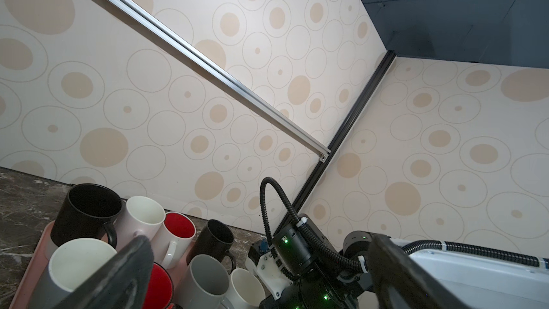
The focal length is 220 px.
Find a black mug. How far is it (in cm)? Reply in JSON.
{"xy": [214, 240], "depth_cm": 51.0}
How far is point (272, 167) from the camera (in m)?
0.87
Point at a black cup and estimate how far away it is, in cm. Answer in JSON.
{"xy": [92, 217], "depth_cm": 34.8}
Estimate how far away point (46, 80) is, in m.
0.48
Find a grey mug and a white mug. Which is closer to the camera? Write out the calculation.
Grey mug: at (193, 299), depth ≈ 33.9 cm
White mug: at (172, 240), depth ≈ 45.6 cm
Compare the depths: 33.9 < 45.6
Answer: grey mug
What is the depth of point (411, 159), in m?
0.75
